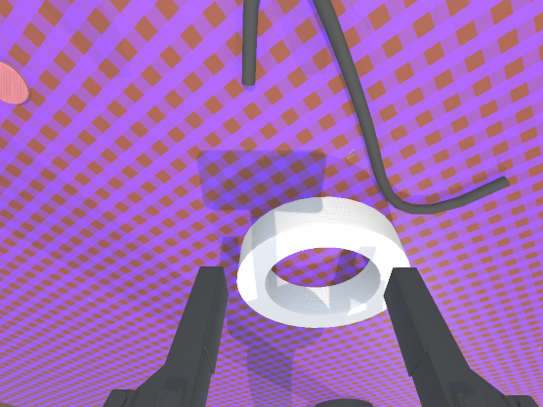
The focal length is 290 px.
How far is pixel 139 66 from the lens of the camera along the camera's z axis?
129 millimetres

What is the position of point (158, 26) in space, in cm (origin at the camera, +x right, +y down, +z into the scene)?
(-4.7, -7.4, 11.8)

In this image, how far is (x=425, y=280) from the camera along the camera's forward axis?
22.4 cm

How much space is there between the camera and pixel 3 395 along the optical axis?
1.378ft

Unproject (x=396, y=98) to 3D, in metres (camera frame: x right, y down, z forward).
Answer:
(0.060, -0.050, 0.134)

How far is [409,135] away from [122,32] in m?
0.141

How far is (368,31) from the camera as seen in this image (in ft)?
0.382

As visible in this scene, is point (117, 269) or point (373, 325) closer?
point (117, 269)

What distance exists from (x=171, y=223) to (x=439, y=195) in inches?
6.70

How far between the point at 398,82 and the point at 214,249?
0.155 m

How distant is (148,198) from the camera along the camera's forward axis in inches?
7.03

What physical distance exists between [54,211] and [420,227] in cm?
23.8

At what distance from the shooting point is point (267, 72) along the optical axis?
12.8 centimetres

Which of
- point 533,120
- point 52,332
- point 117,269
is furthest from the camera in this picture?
point 52,332

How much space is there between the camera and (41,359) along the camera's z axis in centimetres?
33.8

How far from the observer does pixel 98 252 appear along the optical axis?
0.699 ft

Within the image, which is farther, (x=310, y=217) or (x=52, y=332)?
(x=52, y=332)
